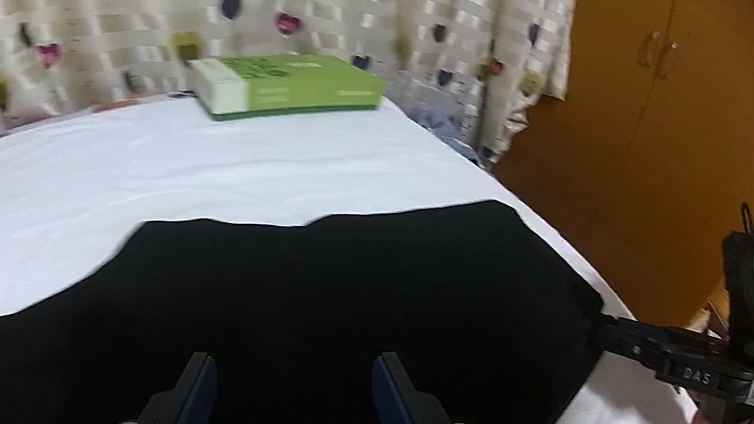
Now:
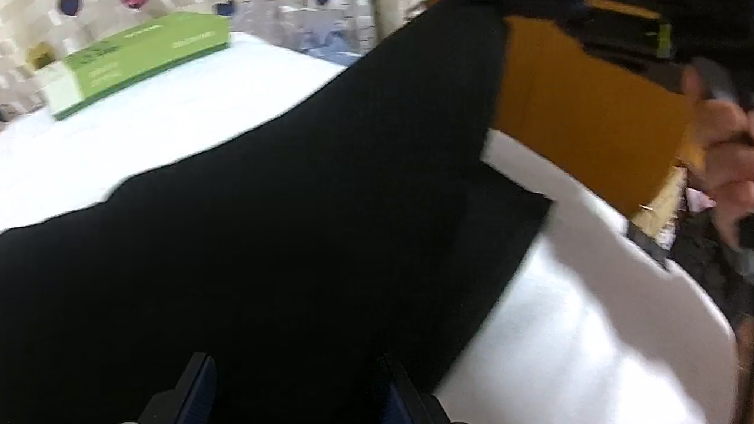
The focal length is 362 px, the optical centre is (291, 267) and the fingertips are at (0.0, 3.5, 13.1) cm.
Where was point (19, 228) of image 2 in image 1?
[214, 221]
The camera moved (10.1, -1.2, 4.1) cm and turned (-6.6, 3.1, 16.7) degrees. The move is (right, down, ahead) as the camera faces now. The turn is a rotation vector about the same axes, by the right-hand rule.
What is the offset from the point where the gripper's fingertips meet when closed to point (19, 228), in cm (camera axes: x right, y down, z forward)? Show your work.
Same point in image 1: (214, 221)
Lens distortion: too large to triangulate
Depth by eye ≈ 18.3 cm
Right of the camera ≈ -17.4 cm
Down from the camera ≈ -2.5 cm
Offset = (right, down, depth) − fingertips = (-17.4, -2.5, 18.3) − (0.0, 3.5, 13.1) = (-17.4, -6.0, 5.2) cm
Is that point where the fingertips would close? no
